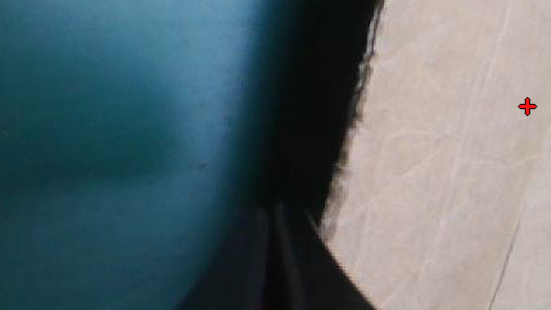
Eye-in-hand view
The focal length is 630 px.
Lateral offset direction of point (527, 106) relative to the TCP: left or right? right
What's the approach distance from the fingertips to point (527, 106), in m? 0.078 meters
